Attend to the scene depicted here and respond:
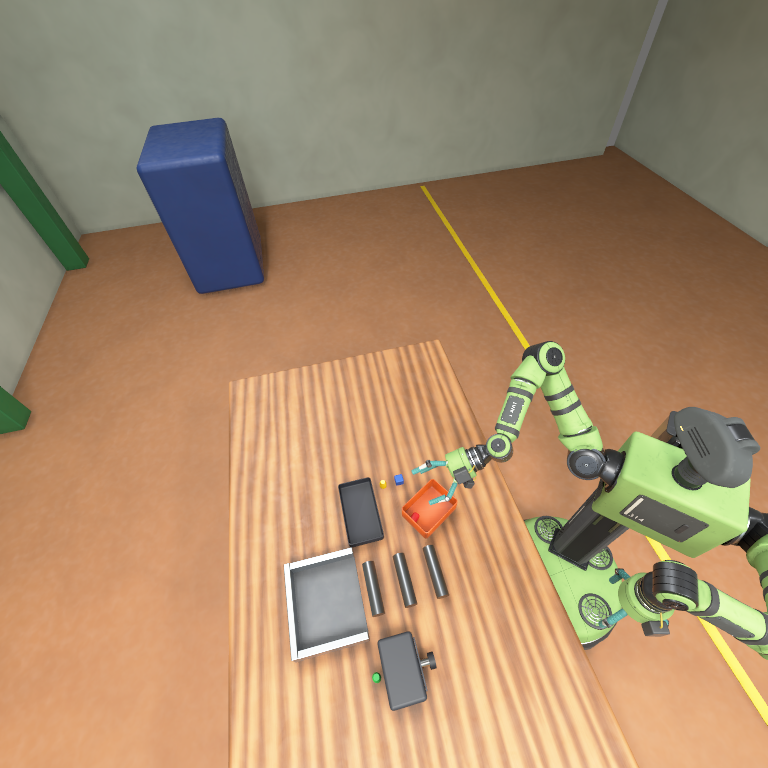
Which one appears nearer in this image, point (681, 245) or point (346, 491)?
point (346, 491)

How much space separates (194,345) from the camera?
3.182 m

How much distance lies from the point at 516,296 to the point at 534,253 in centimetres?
67.7

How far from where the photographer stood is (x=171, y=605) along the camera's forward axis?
202.6cm

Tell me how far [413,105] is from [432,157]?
579 millimetres

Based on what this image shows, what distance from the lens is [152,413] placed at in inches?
109.46

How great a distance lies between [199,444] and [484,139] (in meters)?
4.360

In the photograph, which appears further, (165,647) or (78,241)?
(78,241)

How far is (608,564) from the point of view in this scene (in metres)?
1.842

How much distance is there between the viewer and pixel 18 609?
2.040 m

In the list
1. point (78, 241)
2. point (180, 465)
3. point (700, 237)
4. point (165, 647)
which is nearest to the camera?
point (165, 647)

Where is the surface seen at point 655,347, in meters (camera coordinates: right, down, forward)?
(2.008, -0.270, 2.988)

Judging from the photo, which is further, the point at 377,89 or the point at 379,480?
the point at 377,89

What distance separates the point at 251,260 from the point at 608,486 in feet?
10.444

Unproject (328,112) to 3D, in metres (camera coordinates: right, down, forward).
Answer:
(-0.548, -2.680, 3.990)

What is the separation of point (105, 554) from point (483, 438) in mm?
2121

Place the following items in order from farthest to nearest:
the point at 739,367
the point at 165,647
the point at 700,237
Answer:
the point at 700,237 → the point at 739,367 → the point at 165,647

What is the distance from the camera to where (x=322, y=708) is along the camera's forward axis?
1084 millimetres

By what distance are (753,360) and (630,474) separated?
2770 millimetres

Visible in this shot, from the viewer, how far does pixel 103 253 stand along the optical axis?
4054mm

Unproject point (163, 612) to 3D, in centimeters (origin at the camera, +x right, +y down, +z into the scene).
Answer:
(-109.5, 113.5, 200.7)

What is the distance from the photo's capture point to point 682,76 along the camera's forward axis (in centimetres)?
414.3

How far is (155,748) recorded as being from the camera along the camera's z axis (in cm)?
168.9
